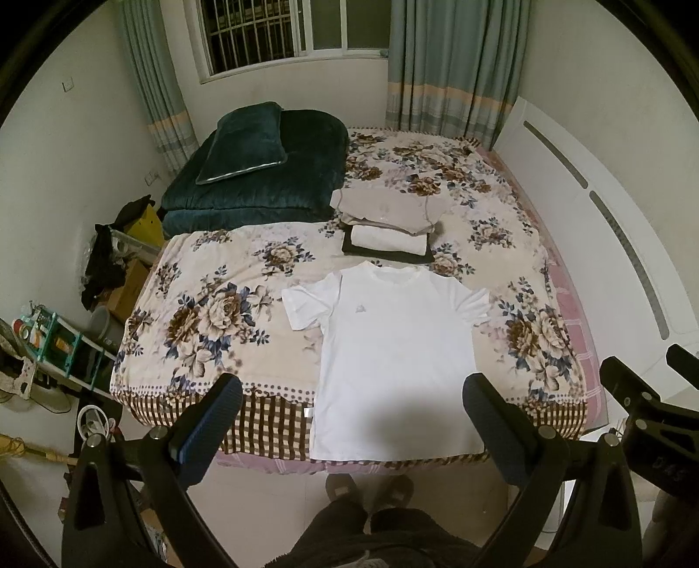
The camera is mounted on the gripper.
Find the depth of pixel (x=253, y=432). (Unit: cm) 61.2
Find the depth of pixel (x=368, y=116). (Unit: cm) 154.0
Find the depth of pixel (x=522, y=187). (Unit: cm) 120.3
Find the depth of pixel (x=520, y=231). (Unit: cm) 96.8
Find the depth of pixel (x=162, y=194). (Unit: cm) 177.6
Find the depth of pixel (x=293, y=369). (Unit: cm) 70.4
